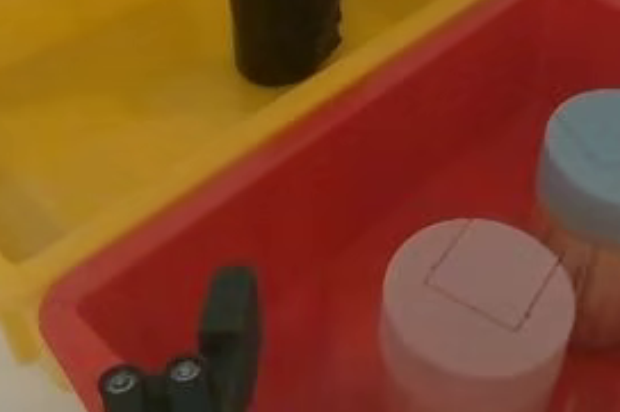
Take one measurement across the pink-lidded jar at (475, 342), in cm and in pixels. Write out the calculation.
True size: about 4.3 cm
Opposite edges: (379, 342), (568, 342)
Size in the image = 568 - 379 = 189 px
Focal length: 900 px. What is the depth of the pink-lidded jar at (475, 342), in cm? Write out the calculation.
Depth = focal length * true size / size in the image = 900 * 4.3 / 189 = 20.5 cm
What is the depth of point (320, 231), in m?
0.292
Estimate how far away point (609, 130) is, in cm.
24.9
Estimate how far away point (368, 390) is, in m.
0.273
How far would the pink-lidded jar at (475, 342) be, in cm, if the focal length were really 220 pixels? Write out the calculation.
Depth = focal length * true size / size in the image = 220 * 4.3 / 189 = 5.0 cm
